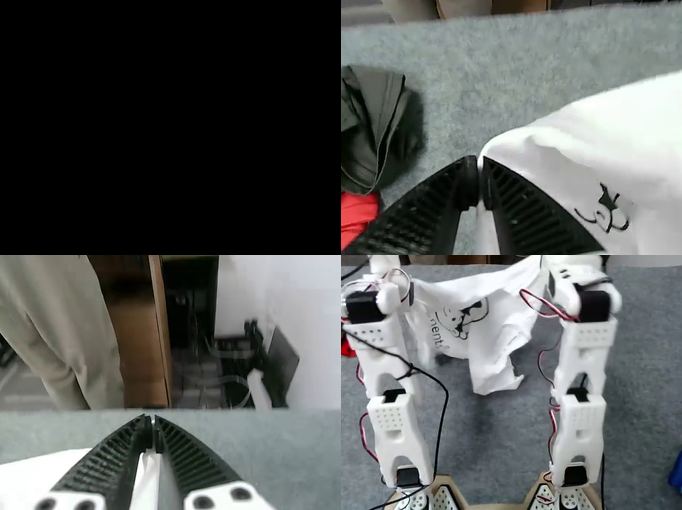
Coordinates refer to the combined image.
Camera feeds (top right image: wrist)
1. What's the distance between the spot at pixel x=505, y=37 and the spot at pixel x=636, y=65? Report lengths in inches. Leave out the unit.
6.0
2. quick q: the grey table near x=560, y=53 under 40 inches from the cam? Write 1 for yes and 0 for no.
1
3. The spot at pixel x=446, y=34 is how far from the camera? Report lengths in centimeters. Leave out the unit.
42.2
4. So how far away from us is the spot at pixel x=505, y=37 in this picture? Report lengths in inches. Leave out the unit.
16.0
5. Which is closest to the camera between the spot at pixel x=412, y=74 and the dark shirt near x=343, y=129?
dark shirt near x=343, y=129
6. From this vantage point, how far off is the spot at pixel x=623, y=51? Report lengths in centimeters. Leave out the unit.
37.6
